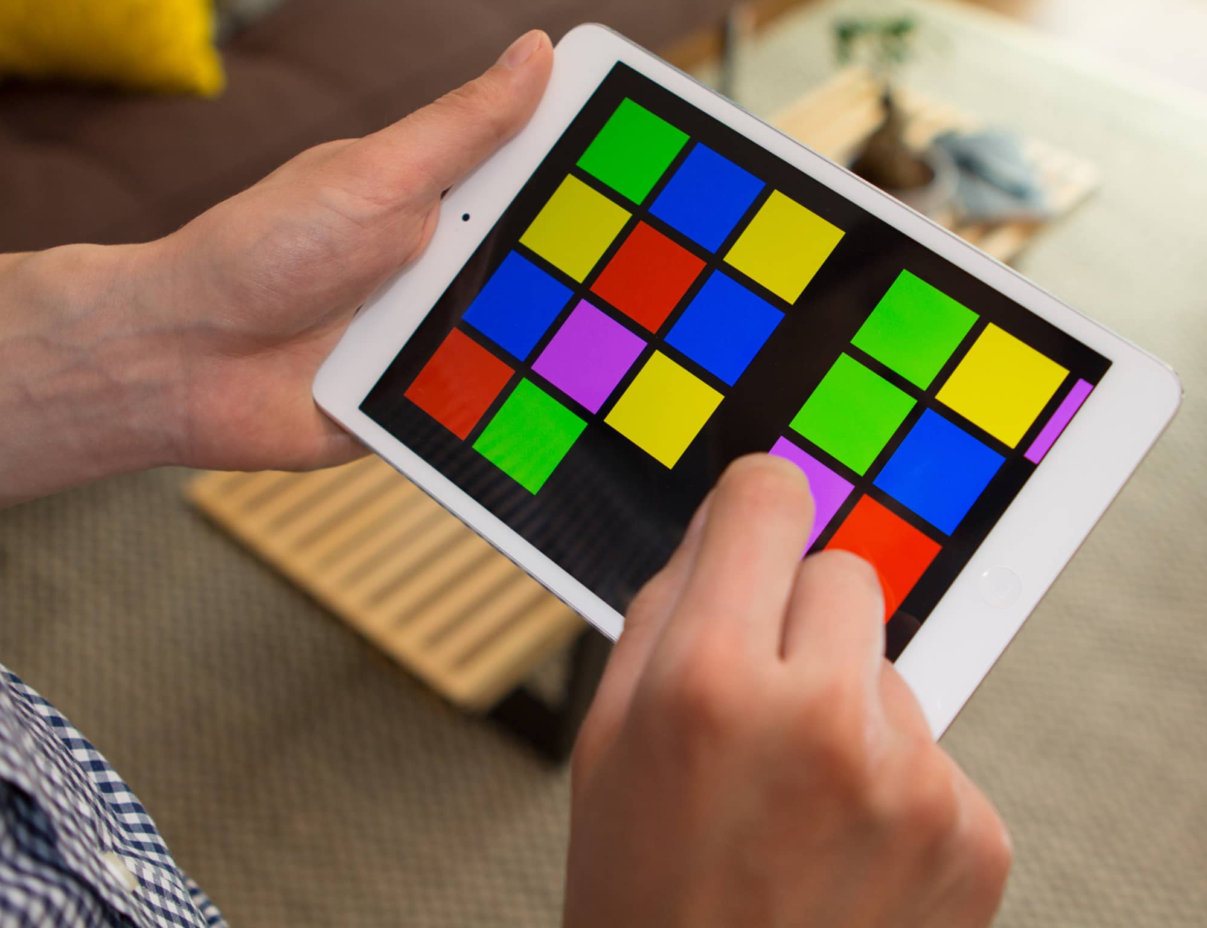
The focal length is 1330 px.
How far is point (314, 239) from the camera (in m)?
0.384
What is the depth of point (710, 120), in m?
0.375
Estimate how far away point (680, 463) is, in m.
0.366
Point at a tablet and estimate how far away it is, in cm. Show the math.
Position in the image: (738, 351)
Opposite edges: (400, 273), (1124, 478)
Size in pixels = √((1124 - 400)² + (478 - 273)²) = 752 px
Real size ≈ 20.8 cm
Depth = focal length · real size / size in pixels = 1330 · 20.8 / 752 = 36.8 cm
